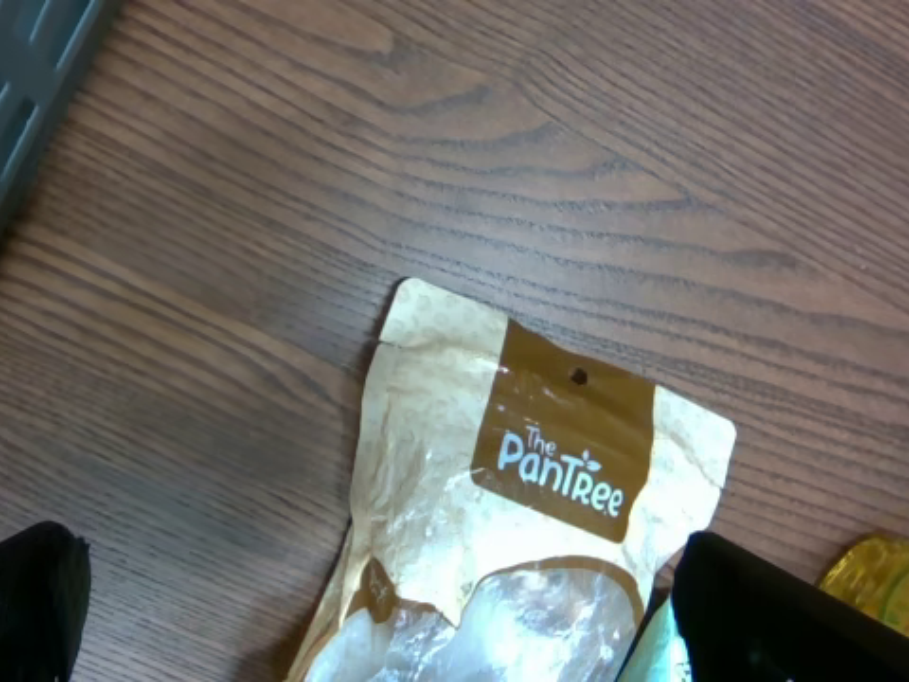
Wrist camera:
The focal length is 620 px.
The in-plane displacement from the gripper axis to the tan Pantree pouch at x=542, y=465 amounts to 60 millimeters right and 60 millimeters down.
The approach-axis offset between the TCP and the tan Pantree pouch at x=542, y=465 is 103 millimeters.
